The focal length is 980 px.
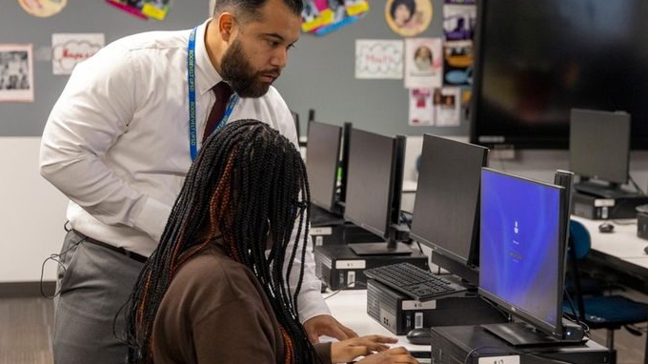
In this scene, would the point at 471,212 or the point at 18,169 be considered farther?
the point at 18,169

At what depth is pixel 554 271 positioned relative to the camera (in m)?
2.10

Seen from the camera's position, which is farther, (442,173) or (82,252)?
(442,173)

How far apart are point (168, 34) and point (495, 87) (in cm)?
399

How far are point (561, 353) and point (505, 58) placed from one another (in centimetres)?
409

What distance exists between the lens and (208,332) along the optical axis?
1.54 m

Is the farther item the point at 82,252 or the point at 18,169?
the point at 18,169

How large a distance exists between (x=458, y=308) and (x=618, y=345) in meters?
2.58

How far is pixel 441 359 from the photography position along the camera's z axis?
2.31 metres

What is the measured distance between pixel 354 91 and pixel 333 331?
3.93m

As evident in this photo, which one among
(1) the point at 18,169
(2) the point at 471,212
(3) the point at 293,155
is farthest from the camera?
(1) the point at 18,169

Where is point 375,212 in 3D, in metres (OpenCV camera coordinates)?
(0.18, 0.10, 3.38)

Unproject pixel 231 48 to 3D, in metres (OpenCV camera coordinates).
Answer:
(-0.21, -0.30, 2.21)

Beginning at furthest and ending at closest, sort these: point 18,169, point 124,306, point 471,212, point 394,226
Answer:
point 18,169
point 394,226
point 471,212
point 124,306

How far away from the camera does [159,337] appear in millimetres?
1616

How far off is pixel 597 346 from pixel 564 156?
432 centimetres

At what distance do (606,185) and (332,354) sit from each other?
3.62 meters

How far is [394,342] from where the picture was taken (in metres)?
2.18

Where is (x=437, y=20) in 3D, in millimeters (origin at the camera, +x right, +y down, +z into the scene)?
(717, -1017, 6147)

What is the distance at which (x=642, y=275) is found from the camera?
12.9 feet

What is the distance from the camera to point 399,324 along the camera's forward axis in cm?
269

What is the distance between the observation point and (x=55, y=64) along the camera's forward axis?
18.4 ft

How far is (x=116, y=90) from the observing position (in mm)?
2209
